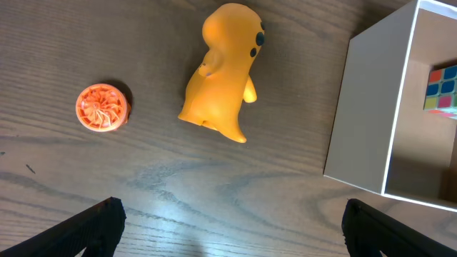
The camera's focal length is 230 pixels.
Which side should the gripper move toward to decrease its distance from the colour cube at pixel column 440, row 104? -> right
Pretend the robot grabs the yellow toy at pixel column 219, row 86 and brings it to the colour cube at pixel column 440, row 104. Does the gripper carry it left or right in the frame? -> right
Will the fingertips stop short of the small orange disc at pixel column 102, row 103 if the gripper is pushed forward 30 centimeters? -> No
Is the small orange disc at pixel column 102, row 103 to the right of the colour cube at pixel column 440, row 104 or to the left of it, in the image? -> left
